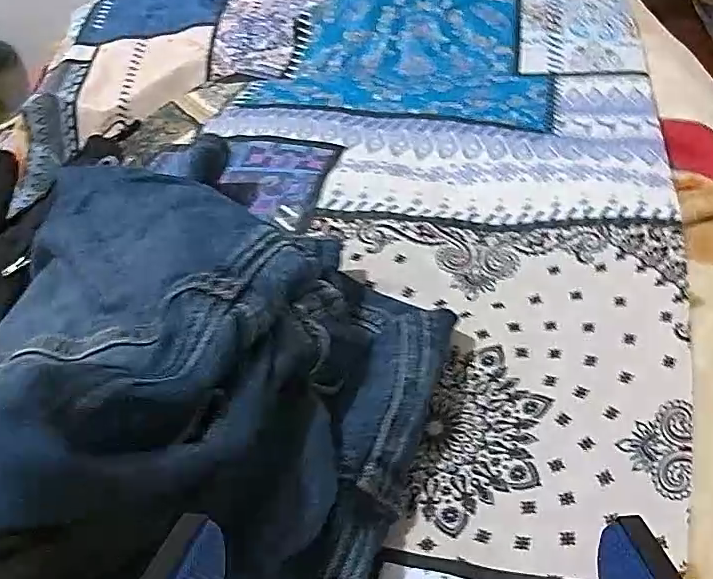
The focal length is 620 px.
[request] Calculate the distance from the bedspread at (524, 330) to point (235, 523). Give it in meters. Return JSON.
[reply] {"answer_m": 0.176}
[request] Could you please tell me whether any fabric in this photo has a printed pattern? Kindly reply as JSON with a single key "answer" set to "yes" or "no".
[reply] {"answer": "yes"}
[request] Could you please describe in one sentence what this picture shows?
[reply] A crumpled piece of dark blue denim clothing lies on a patchwork-style printed cloth with paisley and floral patterns, with the two blue-and-black tips of a gripper visible at the bottom edge.
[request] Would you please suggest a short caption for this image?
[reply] Denim on a patchwork-print cloth
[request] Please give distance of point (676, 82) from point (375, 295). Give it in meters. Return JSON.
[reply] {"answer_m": 0.366}
